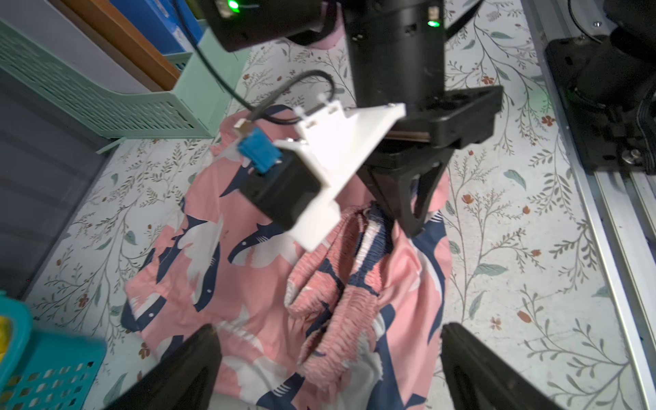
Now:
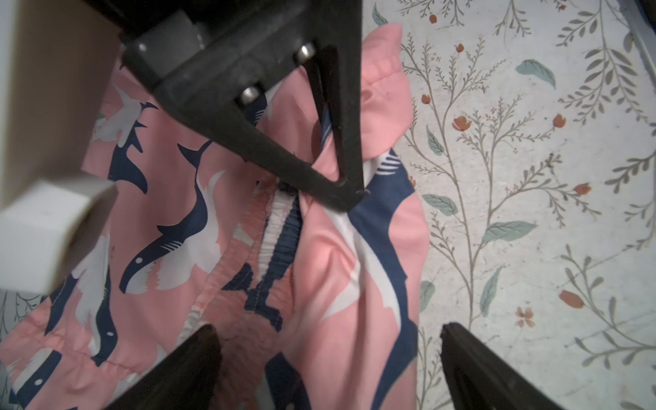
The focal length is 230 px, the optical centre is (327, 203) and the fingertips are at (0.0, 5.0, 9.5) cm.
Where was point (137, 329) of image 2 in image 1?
[231, 291]
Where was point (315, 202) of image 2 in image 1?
[401, 230]
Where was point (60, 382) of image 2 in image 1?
[169, 318]
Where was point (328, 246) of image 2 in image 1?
[408, 254]
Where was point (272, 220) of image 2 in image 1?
[366, 236]
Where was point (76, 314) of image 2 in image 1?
[186, 272]
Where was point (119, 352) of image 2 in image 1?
[212, 305]
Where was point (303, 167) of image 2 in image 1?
[405, 210]
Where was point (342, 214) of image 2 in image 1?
[409, 238]
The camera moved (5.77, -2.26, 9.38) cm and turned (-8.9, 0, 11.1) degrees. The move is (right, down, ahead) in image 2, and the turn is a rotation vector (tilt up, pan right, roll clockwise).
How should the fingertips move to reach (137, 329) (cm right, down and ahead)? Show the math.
In image 1: (231, 291)
Lens distortion: small
With the camera's turn undone = (231, 291) rotated by (8.9, 0, -11.1) degrees = (250, 268)
Shift in x = 250 - 137 = 113 px
Pixels from centre = 250 - 327 = -77 px
Depth = (focal length × move right - pixels from centre × move ahead) / shift = (230 × 5.77 - (-77) × 9.38) / 113 = (1327.1 - (-722.26)) / 113 = 2049.36 / 113 = 18.1 cm
Right of the camera ≈ -15.0 cm
Down from the camera ≈ 9.3 cm
From the fingertips = (right, down, depth) - fingertips = (-15.0, 9.3, 18.1) - (0.0, 5.0, 9.5) = (-15.0, 4.3, 8.6) cm
Between the fingers? no
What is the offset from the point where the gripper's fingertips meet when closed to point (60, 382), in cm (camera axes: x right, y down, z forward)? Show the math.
In image 1: (169, 318)
Lens distortion: small
With the camera's turn undone = (169, 318) rotated by (8.9, 0, -11.1) degrees = (200, 302)
Shift in x = 200 - 60 = 140 px
Pixels from centre = 200 - 327 = -127 px
Depth = (focal length × move right - pixels from centre × move ahead) / shift = (230 × 5.77 - (-127) × 9.38) / 140 = (1327.1 - (-1191.26)) / 140 = 2518.36 / 140 = 18.0 cm
Right of the camera ≈ -21.0 cm
Down from the camera ≈ 13.2 cm
From the fingertips = (right, down, depth) - fingertips = (-21.0, 13.2, 18.0) - (0.0, 5.0, 9.5) = (-21.0, 8.2, 8.5) cm
Between the fingers? no
